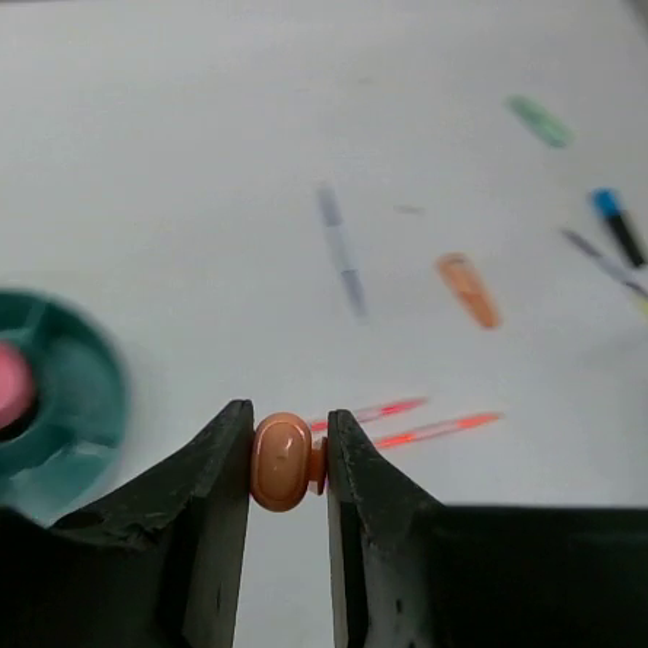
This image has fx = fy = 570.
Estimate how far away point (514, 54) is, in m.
0.74
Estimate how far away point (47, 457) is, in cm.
36.7
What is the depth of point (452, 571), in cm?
3.4
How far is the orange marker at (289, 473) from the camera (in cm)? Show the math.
Actual size ≈ 2.4 cm
Edge pixels: (289, 412), (289, 510)
Apparent size = 510 − 412 = 98 px
Depth = focal length × actual size ÷ apparent size = 570 × 2.4 ÷ 98 = 14.0 cm
